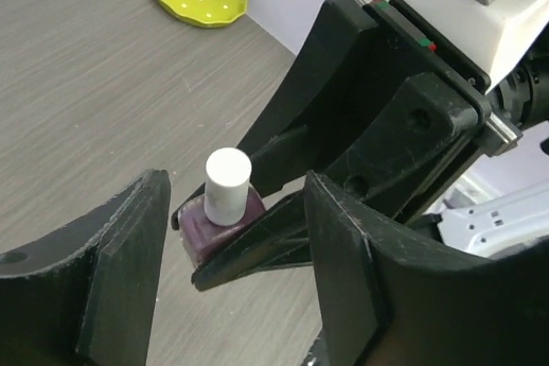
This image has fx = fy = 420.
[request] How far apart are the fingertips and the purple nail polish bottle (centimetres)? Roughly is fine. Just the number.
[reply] 1
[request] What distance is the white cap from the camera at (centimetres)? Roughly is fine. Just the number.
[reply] 14
